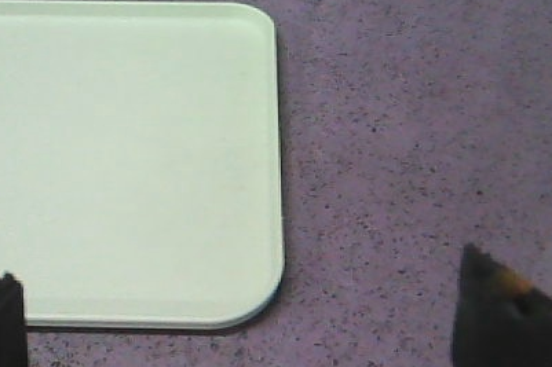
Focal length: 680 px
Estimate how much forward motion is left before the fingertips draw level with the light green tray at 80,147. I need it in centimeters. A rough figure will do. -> Estimated 26 cm.
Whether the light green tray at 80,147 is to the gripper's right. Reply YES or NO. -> NO
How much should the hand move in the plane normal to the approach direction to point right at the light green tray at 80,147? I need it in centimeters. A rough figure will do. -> Go 9 cm left and 7 cm down.
